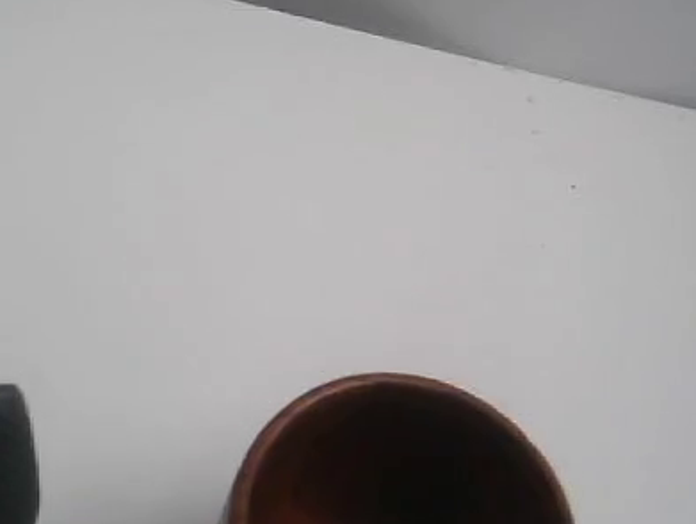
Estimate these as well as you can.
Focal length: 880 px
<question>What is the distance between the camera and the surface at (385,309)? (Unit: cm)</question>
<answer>about 31.1 cm</answer>
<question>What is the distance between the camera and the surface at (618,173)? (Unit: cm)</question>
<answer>about 39.1 cm</answer>
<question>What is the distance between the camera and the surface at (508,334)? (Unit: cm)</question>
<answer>about 31.2 cm</answer>
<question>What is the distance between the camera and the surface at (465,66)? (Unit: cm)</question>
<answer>about 43.4 cm</answer>
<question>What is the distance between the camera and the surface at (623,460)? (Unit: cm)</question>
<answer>about 28.1 cm</answer>
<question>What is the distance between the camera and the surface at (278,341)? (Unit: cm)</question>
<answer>about 29.3 cm</answer>
